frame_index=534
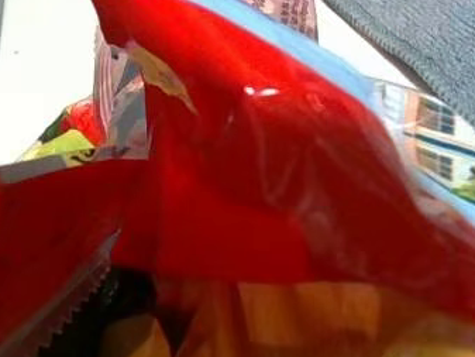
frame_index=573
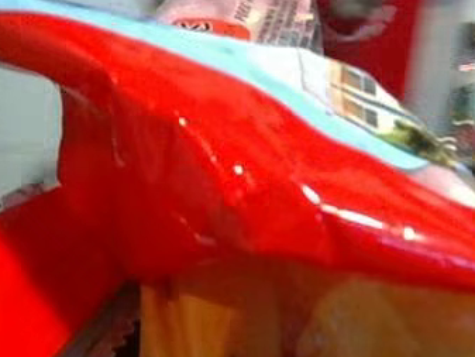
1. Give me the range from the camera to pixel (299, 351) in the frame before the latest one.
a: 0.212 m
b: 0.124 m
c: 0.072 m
c
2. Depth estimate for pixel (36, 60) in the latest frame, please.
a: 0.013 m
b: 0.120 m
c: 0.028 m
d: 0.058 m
d
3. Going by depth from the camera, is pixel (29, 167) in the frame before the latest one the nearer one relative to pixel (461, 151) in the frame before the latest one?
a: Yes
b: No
a
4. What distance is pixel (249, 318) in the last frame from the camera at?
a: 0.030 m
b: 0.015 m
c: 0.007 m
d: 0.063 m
d
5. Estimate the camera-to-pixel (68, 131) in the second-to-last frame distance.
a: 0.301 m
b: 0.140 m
b
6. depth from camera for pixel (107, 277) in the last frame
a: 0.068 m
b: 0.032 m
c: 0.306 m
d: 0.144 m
a
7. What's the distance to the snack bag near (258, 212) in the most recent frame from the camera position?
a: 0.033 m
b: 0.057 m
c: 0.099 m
b
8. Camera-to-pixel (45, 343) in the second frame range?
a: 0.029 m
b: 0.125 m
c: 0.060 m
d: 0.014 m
c
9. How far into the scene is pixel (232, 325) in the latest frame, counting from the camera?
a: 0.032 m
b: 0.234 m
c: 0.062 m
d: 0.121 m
c
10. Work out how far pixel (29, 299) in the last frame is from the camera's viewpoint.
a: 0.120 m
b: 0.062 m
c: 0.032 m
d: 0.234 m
b
